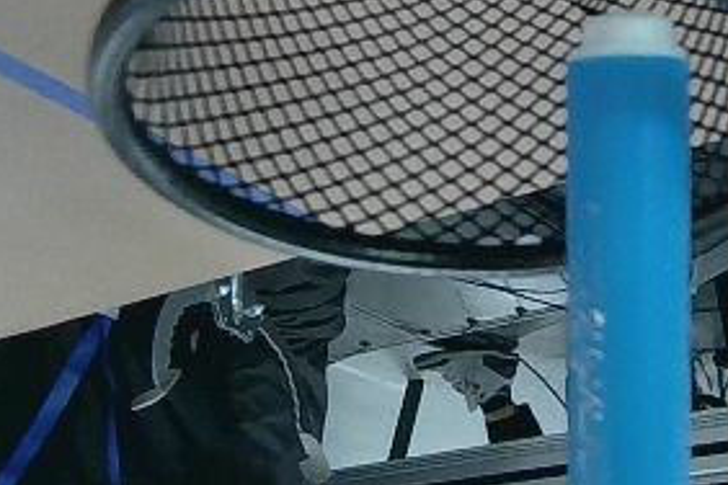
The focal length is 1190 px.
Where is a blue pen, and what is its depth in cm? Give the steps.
Pixel: (626, 421)
Opposite edges: (566, 385), (687, 385)
Size in pixels = 687 - 566 = 121 px
Real size ≈ 1.3 cm
Distance from the camera = focal length × real size / size in pixels = 1190 × 1.3 / 121 = 12.8 cm
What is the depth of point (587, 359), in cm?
13.0
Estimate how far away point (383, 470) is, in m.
1.138
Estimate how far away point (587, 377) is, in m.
0.131
